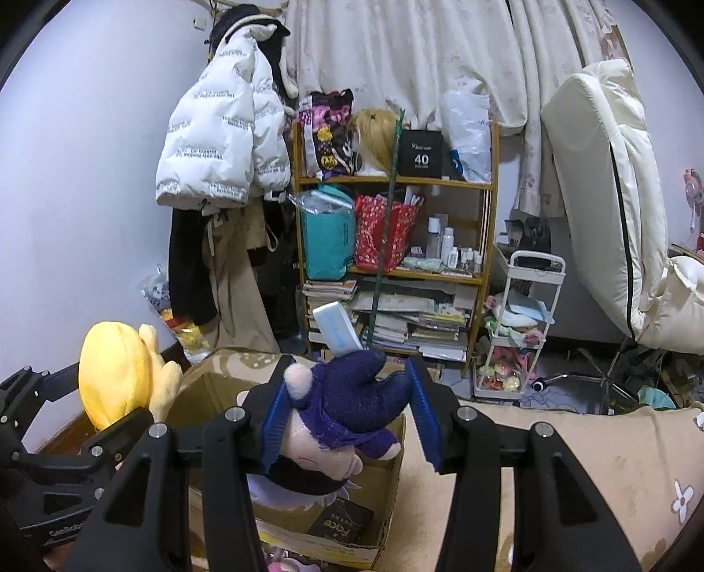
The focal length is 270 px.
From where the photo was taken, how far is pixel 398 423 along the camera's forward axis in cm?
24.6

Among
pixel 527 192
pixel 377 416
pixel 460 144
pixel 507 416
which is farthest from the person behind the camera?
pixel 527 192

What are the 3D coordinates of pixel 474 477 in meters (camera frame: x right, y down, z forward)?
(0.029, 0.044, 0.049)

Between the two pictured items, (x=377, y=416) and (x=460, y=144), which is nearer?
(x=377, y=416)

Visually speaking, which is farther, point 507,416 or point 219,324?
point 219,324

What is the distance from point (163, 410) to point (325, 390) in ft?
0.328

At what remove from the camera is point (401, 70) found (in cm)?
79.4

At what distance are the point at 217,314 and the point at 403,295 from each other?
2.410 feet

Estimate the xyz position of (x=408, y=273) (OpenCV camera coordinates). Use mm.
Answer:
(198, -63, 916)

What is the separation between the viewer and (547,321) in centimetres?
72.9

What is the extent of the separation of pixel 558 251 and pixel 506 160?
45.3 centimetres

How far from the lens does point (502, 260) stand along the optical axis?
0.754 m

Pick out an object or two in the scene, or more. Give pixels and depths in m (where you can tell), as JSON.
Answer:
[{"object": "coat stand", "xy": [213, 10]}, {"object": "cluttered wooden shelf", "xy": [396, 229], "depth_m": 0.872}, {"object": "white trolley", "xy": [524, 317], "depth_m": 0.738}, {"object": "cream chair", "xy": [616, 211]}]

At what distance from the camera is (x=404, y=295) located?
101.4 centimetres

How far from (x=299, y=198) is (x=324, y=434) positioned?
0.871 meters

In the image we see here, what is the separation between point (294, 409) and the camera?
9.7 centimetres

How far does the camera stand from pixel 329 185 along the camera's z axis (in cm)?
88.5

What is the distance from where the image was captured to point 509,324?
0.749 meters
